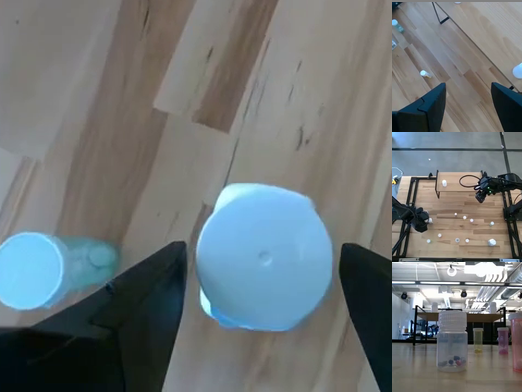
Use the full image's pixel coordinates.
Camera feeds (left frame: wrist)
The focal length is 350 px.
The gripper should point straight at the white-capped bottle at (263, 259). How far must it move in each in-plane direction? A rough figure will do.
left 4 millimetres; up 8 millimetres
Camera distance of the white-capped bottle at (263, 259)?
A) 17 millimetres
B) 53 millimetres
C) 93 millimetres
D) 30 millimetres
C
